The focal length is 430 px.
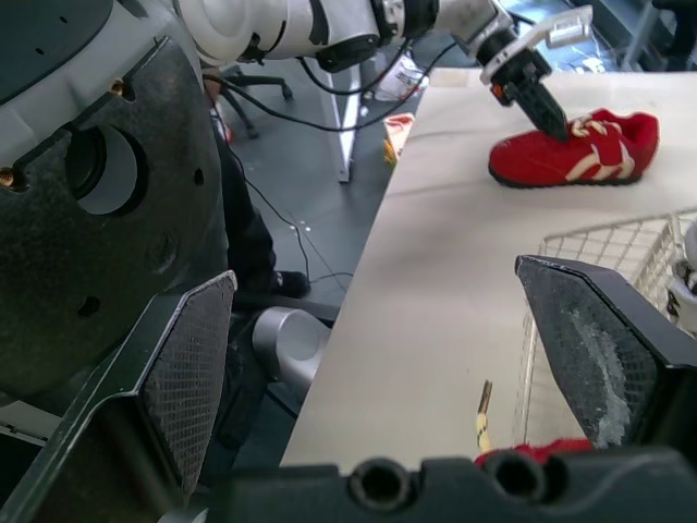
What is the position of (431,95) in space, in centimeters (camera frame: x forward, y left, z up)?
(61.8, -12.0, 24.1)

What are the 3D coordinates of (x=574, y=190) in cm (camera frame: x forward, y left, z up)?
(45.7, -24.4, 7.6)

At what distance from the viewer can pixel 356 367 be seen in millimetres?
360

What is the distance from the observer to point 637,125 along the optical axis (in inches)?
16.40

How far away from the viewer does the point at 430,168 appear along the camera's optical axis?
0.512 meters

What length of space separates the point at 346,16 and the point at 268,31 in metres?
0.079

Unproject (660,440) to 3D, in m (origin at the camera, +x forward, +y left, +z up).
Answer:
(0.062, -0.046, -0.027)

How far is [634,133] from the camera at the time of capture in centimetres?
41.8

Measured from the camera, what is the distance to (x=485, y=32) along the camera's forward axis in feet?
1.406

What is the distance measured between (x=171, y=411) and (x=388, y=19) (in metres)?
0.399

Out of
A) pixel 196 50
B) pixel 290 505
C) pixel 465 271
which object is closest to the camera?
pixel 290 505

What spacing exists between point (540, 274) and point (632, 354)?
0.031 m

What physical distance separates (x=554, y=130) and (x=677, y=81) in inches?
10.37

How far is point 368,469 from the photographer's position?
4.8 cm

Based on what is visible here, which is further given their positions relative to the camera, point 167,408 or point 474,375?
point 474,375

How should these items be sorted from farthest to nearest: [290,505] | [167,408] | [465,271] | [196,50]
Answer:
[465,271], [196,50], [167,408], [290,505]

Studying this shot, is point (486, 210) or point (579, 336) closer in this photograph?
point (579, 336)

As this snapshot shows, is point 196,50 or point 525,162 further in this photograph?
point 525,162

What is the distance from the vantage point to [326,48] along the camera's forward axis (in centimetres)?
37.7

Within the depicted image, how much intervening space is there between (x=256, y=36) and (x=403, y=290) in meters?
0.246

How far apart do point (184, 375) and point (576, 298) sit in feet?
0.236

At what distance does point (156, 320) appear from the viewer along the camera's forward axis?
0.072 meters

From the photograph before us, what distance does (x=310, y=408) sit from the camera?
0.342 m
